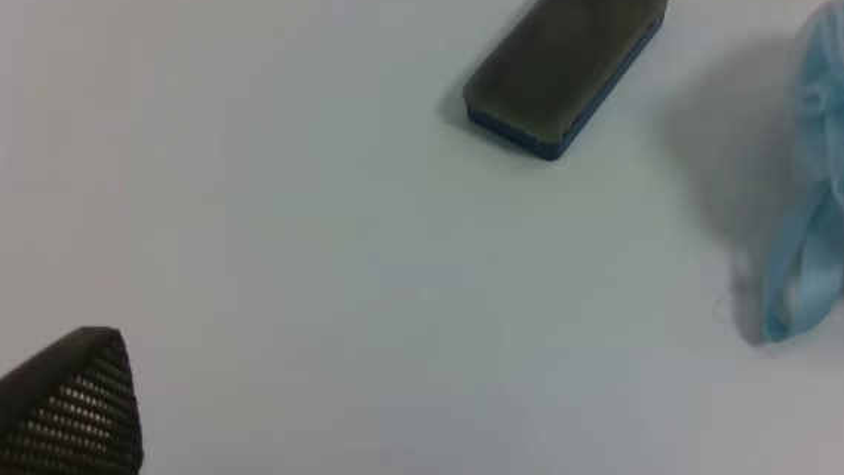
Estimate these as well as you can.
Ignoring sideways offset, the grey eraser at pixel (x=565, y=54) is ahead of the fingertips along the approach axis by two hundred forty-three millimetres.
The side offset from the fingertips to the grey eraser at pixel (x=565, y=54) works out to thirty-three millimetres to the right.
